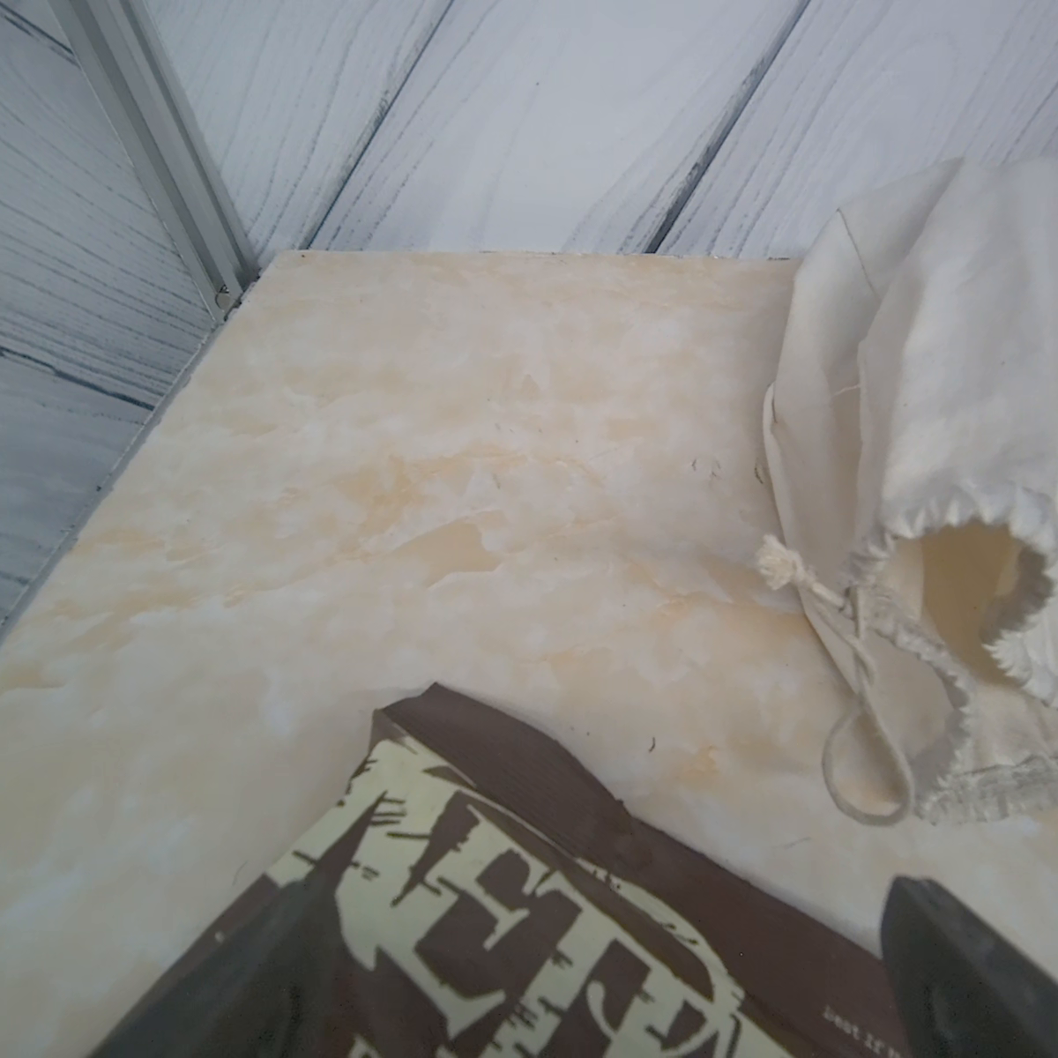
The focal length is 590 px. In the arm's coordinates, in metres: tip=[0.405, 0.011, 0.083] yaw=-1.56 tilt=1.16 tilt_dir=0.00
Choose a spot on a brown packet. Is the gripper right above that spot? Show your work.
Brown packet: at (530, 925)
Spot straight below the gripper: (591, 935)
Offset right in the picture ≈ -0.013 m
Offset up in the picture ≈ 0.001 m
Picture right, in the arm's axes = (cos(yaw), sin(yaw)) = (cos(-1.56), sin(-1.56)) = (0.011, -1.000)
Picture up, in the arm's axes = (-sin(yaw), cos(yaw)) = (1.000, 0.011)
Move = offset right * picture right + offset up * picture up = -0.013 * (0.011, -1.000) + 0.001 * (1.000, 0.011) = (0.001, 0.013) m
New position = tip + move = (0.405, 0.011) + (0.001, 0.013) = (0.406, 0.024) m
Length of the move = sqrt(0.001^2 + 0.013^2) = 0.013 m
Lined up (within 0.02 m)? 0.013 < 0.02, so yes
